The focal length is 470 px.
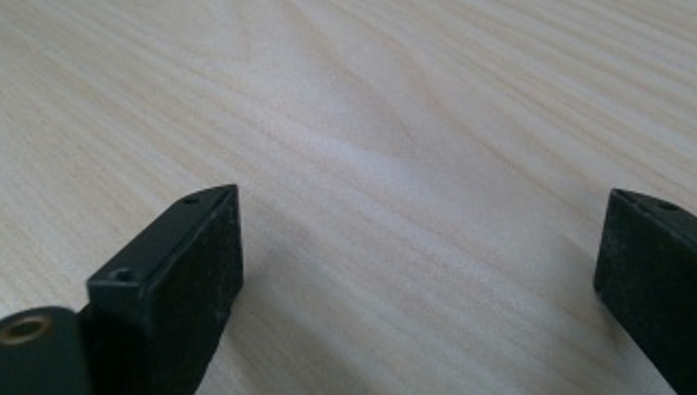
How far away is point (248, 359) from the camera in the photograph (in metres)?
0.10

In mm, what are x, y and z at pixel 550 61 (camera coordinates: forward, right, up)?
(132, 59, 39)

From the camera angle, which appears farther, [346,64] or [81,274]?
[346,64]

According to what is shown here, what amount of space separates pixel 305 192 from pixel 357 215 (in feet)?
0.05

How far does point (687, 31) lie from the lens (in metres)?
0.14

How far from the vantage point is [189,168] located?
0.401ft

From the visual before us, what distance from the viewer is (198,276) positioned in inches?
2.84

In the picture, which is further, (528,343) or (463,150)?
(463,150)

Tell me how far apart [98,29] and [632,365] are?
168 mm

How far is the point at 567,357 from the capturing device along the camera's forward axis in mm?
98

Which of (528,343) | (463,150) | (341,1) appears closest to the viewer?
(528,343)

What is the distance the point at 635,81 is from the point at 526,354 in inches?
3.32

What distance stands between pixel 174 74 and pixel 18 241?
5.8cm

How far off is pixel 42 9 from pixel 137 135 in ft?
0.21

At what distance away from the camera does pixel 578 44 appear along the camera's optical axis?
0.13 m

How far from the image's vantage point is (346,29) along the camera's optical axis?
140 millimetres

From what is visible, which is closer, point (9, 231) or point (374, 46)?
point (9, 231)

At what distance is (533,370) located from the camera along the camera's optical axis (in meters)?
0.10

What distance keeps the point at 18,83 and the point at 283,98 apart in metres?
0.08

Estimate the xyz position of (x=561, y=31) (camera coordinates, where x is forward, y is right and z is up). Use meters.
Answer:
(0.137, 0.064, 0.050)

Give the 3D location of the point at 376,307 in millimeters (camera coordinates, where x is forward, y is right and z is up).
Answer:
(105, 6, -24)

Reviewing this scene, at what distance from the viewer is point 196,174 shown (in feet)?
0.40

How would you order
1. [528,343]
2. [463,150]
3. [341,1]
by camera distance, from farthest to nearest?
1. [341,1]
2. [463,150]
3. [528,343]
